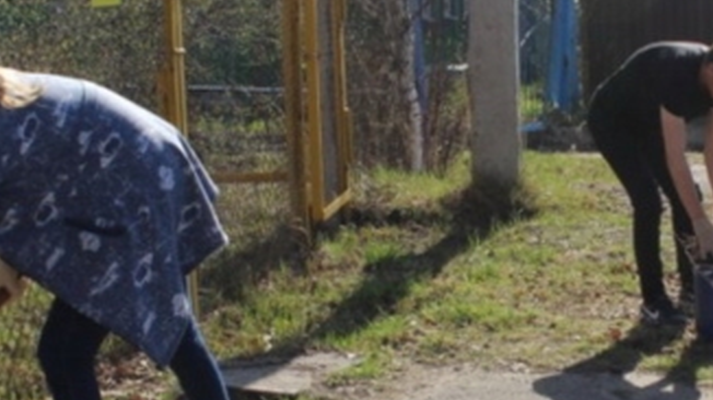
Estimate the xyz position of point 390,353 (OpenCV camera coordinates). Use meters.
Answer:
(0.14, 0.65, 7.26)

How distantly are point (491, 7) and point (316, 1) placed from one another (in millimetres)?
1533

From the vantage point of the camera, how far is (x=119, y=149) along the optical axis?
4522 millimetres

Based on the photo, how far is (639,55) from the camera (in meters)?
7.54

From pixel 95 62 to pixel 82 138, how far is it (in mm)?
4091

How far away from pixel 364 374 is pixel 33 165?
273cm

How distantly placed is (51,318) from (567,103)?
494 inches

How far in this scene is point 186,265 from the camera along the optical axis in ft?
15.8

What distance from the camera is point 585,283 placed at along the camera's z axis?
28.1 ft

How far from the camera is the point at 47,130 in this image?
174 inches

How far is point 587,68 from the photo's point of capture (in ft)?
57.5

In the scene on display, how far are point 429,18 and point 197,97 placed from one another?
5.11 meters

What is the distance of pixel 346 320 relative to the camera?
779cm

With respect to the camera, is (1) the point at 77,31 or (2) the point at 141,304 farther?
(1) the point at 77,31

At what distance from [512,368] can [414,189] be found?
3.98 meters

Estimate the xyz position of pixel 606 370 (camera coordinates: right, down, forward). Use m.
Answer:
(1.03, 0.70, 6.92)

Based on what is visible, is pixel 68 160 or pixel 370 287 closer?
pixel 68 160

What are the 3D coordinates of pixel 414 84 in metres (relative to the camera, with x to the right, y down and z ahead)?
(0.42, -0.84, 12.38)

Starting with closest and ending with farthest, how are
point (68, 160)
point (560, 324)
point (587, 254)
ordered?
point (68, 160) → point (560, 324) → point (587, 254)

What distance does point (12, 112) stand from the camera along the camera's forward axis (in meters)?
4.38

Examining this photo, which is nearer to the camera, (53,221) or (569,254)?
(53,221)

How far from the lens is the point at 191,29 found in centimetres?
956

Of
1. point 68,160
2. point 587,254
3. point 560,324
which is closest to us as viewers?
point 68,160
